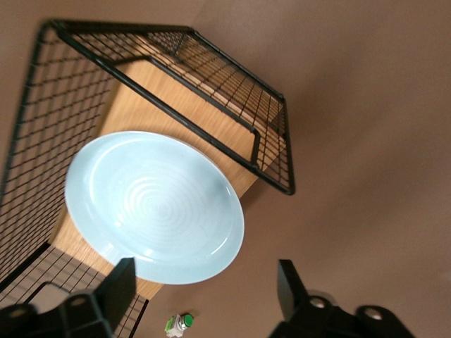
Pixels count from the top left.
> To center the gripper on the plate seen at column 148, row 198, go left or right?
left
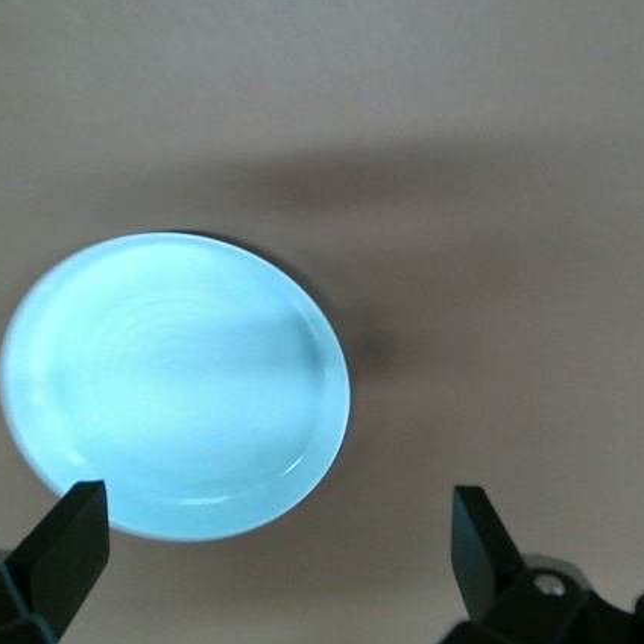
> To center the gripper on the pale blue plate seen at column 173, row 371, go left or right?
left
